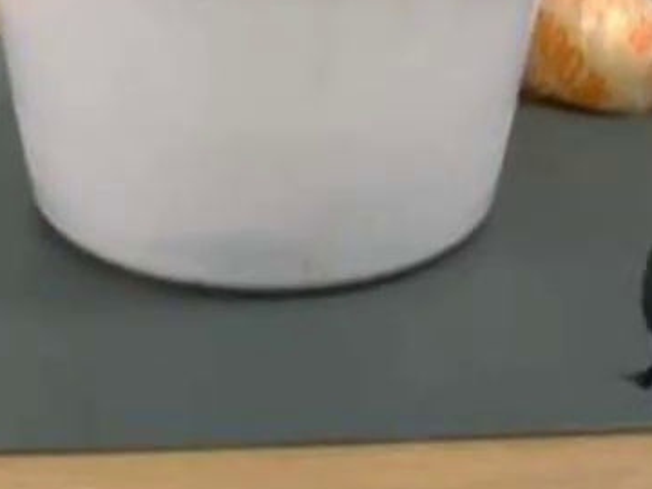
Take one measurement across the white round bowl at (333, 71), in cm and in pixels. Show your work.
Physical span ≈ 18.3 cm
Edges: (8, 71), (522, 71)
Span in pixels = 522 - 8 = 514 px
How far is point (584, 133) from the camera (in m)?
0.421
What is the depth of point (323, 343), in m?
0.283
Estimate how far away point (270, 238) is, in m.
0.298
